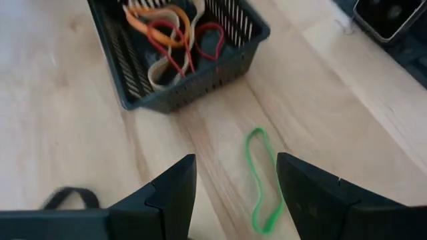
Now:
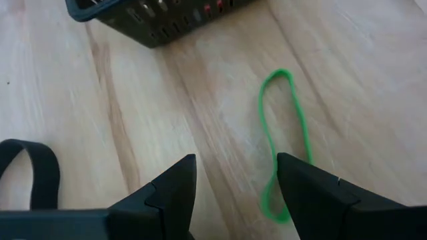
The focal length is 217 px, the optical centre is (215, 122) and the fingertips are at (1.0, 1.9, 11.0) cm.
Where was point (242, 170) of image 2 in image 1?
[236, 199]
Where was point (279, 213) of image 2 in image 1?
[264, 226]
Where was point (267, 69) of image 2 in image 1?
[248, 127]
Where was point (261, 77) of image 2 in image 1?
[245, 132]
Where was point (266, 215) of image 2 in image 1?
[255, 229]
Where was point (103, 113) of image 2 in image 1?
[132, 163]
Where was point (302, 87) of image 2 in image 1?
[274, 138]
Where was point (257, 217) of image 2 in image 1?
[248, 231]
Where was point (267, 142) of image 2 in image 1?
[253, 176]
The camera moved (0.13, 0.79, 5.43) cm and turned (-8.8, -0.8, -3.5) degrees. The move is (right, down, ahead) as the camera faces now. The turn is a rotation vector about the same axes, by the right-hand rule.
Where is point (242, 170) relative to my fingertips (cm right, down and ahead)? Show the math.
Same point in image 1: (236, 199)
Lens distortion: small
Without the rotation = (236, 199) rotated by (8.8, 0.8, 3.5) degrees = (235, 164)
Parallax in x = 235 - 242 = -7 px, too small to triangulate
Depth by eye ≈ 11.3 cm
Right of the camera = (x - centre x) * depth / focal length = (242 - 215) * 11.3 / 217 = 1.4 cm
Down from the camera = (y - centre y) * depth / focal length = (170 - 122) * 11.3 / 217 = 2.5 cm
Offset = (right, down, depth) - fingertips = (1.4, 2.5, 11.3) - (1.0, 1.9, 11.0) = (0.4, 0.6, 0.3) cm
If I closed now, would that point be between the fingertips? yes
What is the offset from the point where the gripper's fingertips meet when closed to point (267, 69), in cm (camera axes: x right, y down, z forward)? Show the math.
Same point in image 1: (248, 127)
Lens distortion: small
Without the rotation = (248, 127) rotated by (8.8, 0.8, 3.5) degrees = (252, 96)
Parallax in y = 96 - 69 = 27 px
Pixels from centre = 96 - 122 = -26 px
Depth = (focal length * move down - pixels from centre * move ahead) / parallax = (217 * 0.79 - (-26) * 5.43) / 27 = (171.43 - (-141.18)) / 27 = 312.61 / 27 = 11.6 cm
Right of the camera = (x - centre x) * depth / focal length = (267 - 215) * 11.6 / 217 = 2.8 cm
Down from the camera = (y - centre y) * depth / focal length = (69 - 122) * 11.6 / 217 = -2.8 cm
Offset = (right, down, depth) - fingertips = (2.8, -2.8, 11.6) - (1.0, 1.9, 11.0) = (1.8, -4.7, 0.6) cm
If I closed now, would that point be between the fingertips? no
